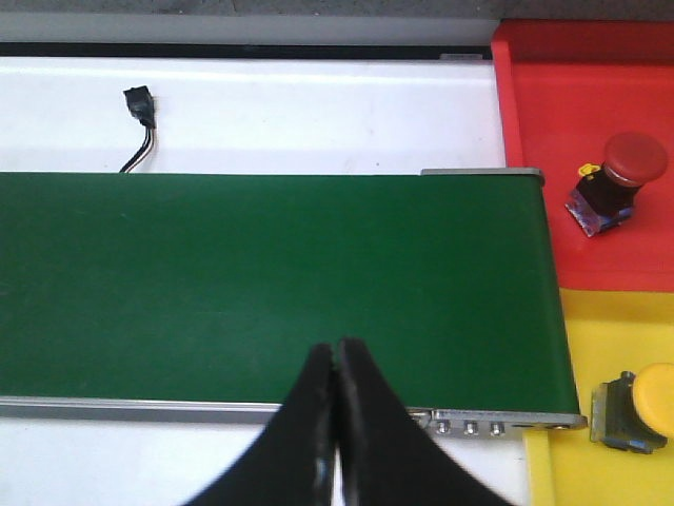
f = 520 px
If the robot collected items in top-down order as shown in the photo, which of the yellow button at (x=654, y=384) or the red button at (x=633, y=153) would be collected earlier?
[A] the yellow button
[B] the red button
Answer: B
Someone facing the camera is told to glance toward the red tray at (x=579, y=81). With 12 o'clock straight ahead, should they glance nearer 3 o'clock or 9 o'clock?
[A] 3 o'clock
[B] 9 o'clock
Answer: B
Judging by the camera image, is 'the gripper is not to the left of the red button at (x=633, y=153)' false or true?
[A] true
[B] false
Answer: B
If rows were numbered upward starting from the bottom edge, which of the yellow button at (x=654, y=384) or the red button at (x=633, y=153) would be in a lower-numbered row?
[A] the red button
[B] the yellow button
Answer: B
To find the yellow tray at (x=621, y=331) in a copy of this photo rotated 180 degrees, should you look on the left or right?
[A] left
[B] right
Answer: A
